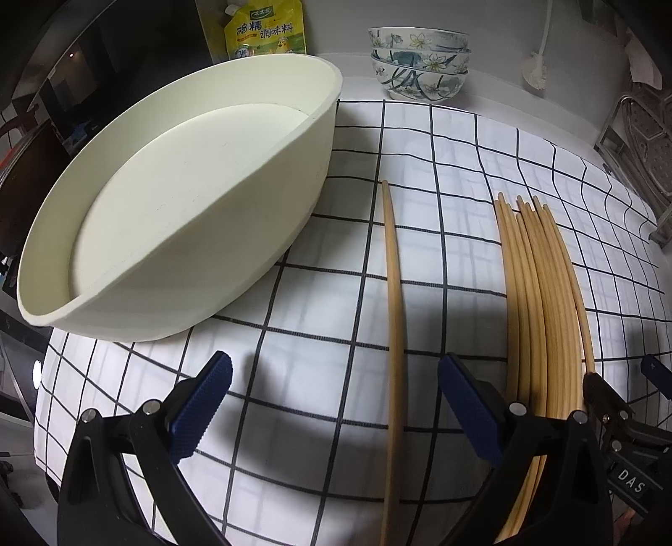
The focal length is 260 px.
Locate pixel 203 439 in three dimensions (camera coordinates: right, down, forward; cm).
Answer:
(-7.0, 8.4, 10.4)

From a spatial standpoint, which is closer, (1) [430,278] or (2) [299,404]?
(2) [299,404]

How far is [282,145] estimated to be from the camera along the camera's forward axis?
0.078m

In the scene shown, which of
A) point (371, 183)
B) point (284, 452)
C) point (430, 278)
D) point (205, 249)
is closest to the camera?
point (205, 249)

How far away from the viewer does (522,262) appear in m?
0.140

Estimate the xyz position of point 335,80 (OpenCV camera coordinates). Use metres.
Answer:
(0.000, -0.111, 0.110)

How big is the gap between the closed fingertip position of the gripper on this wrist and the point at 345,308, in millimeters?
22

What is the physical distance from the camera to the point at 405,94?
22.5 centimetres

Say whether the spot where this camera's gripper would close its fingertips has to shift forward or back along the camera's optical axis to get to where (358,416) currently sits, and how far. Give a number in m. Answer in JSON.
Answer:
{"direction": "back", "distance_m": 0.021}

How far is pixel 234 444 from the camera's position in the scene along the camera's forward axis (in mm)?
104

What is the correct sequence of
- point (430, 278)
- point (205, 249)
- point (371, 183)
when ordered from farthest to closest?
point (371, 183) > point (430, 278) > point (205, 249)

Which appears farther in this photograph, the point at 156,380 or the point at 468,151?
the point at 468,151

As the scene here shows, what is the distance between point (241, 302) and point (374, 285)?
0.076 meters

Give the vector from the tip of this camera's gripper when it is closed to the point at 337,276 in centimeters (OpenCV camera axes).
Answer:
(0.1, -3.8, 1.4)

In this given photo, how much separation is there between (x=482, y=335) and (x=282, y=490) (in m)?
0.132

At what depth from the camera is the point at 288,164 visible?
0.087 m

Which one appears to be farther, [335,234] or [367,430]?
[335,234]

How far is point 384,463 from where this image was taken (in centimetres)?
9.8

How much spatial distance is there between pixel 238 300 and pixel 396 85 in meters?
0.270

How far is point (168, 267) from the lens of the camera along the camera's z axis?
72mm

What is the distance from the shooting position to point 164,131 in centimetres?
22.0

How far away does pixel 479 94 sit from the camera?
0.908 ft

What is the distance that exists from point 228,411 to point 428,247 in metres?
0.148

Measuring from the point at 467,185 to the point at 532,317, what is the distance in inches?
4.46

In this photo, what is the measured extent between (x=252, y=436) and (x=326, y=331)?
68 millimetres

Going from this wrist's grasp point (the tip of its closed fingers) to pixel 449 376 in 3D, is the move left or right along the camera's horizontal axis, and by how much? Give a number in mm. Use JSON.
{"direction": "right", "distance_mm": 49}

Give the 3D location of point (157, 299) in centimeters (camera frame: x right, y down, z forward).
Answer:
(-6.8, 0.7, 8.1)
